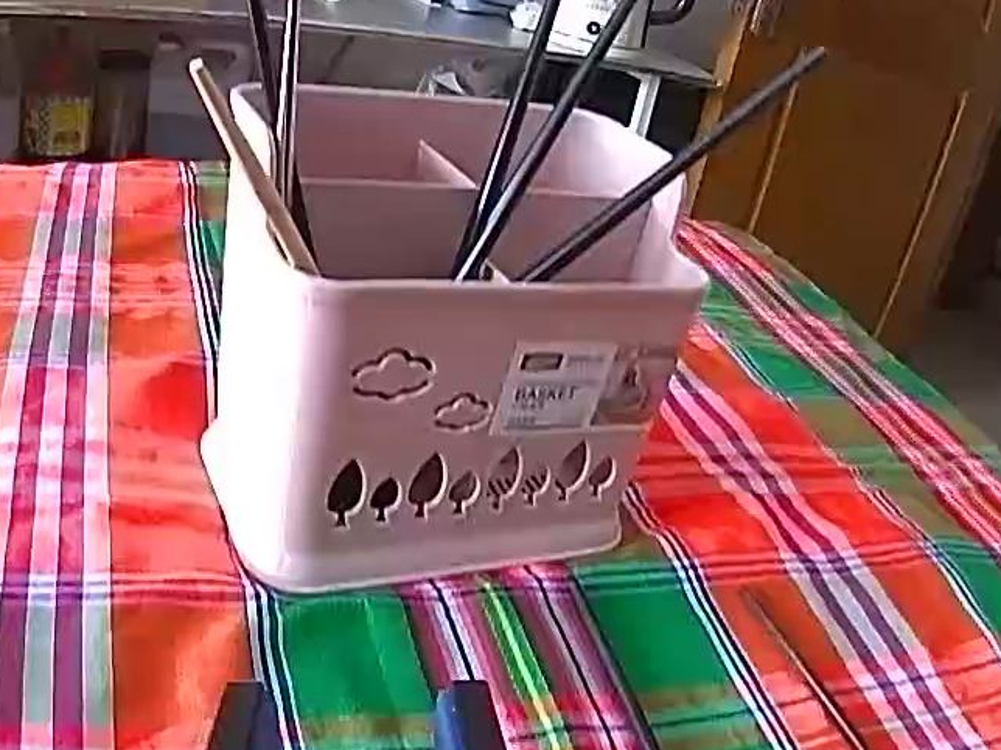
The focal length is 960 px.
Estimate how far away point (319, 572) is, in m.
0.310
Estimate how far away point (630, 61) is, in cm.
122.1
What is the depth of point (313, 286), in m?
0.250
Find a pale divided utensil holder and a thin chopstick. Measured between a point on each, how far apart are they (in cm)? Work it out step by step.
Pale divided utensil holder: pixel (406, 423), depth: about 28.9 cm
Thin chopstick: pixel (484, 241), depth: about 29.8 cm
Offset in the image plane: about 6.4 cm
Depth offset = 29.8 - 28.9 = 0.9 cm
Distance = sqrt(offset in the image plane^2 + depth offset^2) = sqrt(6.4^2 + 0.9^2) = 6.5 cm
